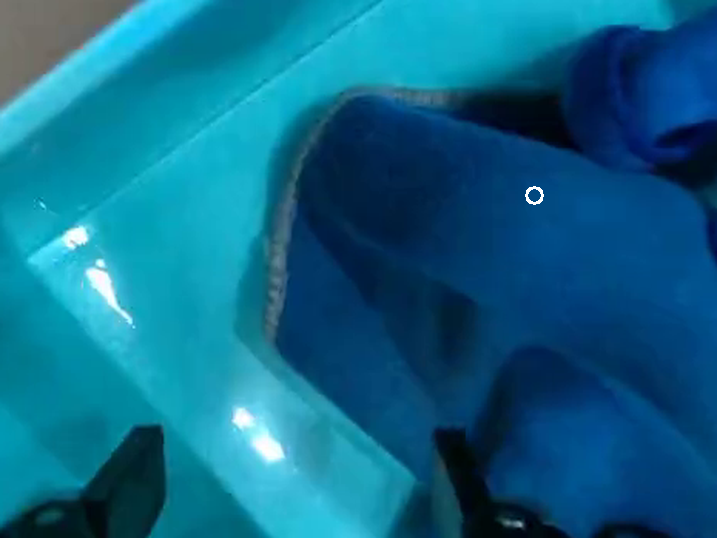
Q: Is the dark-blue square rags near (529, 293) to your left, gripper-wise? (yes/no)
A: no
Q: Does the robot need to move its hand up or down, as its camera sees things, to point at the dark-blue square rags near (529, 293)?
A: up
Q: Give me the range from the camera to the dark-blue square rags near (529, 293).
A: approx. 14.1 cm
